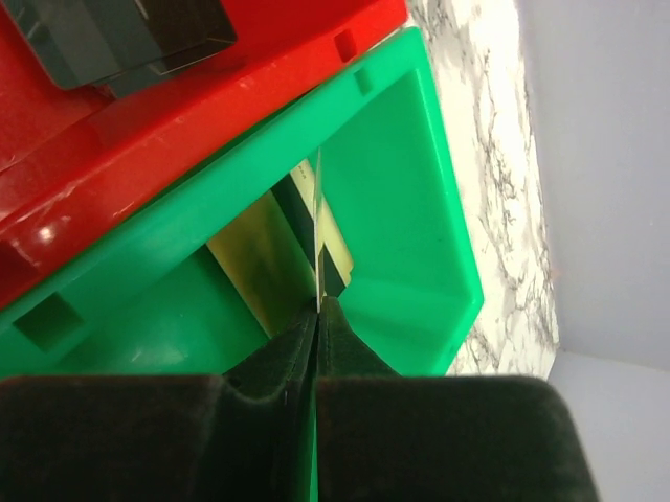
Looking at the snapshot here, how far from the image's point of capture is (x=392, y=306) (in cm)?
19.1

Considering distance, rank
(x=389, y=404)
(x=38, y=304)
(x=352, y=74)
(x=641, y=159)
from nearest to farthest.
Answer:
(x=389, y=404) → (x=38, y=304) → (x=352, y=74) → (x=641, y=159)

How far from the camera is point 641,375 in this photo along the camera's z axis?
567 millimetres

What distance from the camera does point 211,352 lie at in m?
0.171

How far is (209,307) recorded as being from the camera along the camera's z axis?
0.553 ft

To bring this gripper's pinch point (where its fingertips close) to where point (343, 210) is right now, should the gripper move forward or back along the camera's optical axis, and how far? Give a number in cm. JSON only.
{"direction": "forward", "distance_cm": 3.8}

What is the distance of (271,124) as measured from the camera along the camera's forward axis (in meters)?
0.090

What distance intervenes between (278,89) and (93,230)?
0.159ft

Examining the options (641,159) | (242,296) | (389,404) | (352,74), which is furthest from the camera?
(641,159)

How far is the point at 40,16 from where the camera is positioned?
0.108m

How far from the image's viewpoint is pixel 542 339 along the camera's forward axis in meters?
0.551

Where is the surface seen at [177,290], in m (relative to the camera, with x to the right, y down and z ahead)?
(-0.062, 0.014, 0.157)

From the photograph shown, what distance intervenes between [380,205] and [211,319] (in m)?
0.084

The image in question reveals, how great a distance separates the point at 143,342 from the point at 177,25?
0.110 metres

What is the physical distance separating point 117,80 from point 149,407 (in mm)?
123

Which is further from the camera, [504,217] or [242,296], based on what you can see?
[504,217]

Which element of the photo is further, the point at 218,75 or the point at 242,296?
the point at 242,296

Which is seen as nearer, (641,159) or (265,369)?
(265,369)

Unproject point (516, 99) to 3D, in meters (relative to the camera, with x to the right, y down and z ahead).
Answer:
(0.176, -0.151, 0.400)

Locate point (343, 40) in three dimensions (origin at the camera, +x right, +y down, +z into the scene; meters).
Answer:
(0.002, -0.054, 0.104)

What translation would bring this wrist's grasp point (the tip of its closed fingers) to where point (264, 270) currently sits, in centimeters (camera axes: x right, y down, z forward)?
(-2.4, -1.3, 1.8)

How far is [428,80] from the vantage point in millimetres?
130

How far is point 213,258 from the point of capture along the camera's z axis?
6.55 inches

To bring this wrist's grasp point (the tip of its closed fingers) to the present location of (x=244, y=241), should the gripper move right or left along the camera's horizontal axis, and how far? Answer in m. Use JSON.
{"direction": "left", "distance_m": 0.030}

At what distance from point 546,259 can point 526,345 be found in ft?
0.380

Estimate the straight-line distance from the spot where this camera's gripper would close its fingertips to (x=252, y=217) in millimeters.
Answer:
45

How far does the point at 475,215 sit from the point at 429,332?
0.212 metres
